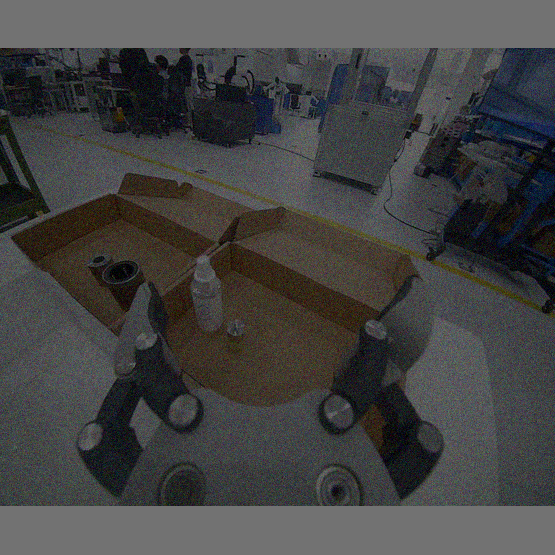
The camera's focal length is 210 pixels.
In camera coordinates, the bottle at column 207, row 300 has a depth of 27.9 cm.
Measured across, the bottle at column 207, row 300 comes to 3.9 cm.
